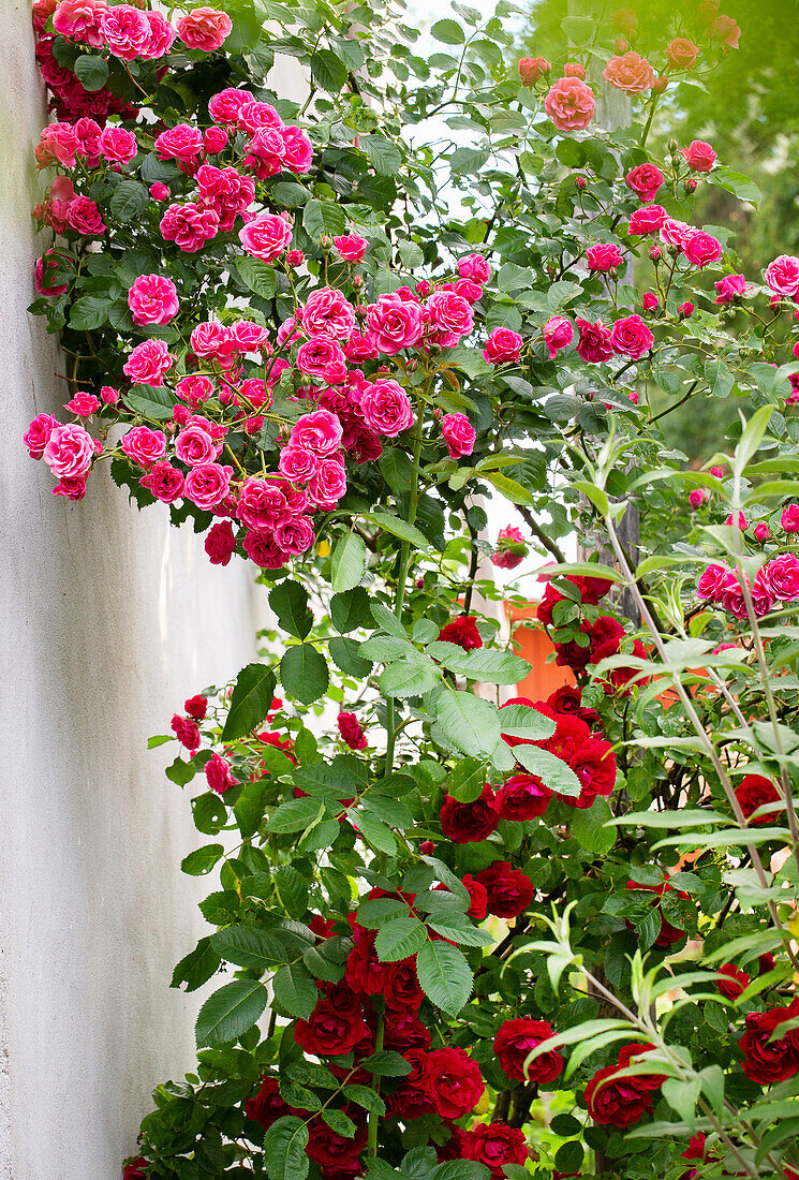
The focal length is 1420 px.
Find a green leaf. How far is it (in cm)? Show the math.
Position in the image: (444, 976)
Endpoints: (431, 942), (458, 1012)
Size in the image = √((458 - 431)² + (1012 - 942)²) = 75 px
True size ≈ 5.5 cm
Distance = focal length × true size / size in the image = 1420 × 5.5 / 75 = 104.1 cm
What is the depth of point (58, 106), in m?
1.216
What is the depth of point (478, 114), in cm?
133.1
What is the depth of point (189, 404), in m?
1.107
